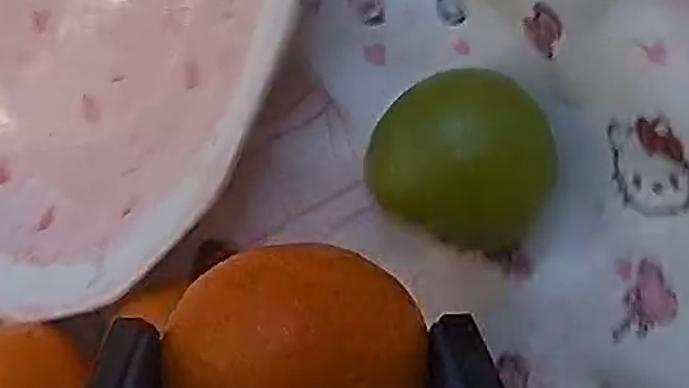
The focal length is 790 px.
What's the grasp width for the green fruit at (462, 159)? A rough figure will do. That'd be about 3 centimeters.
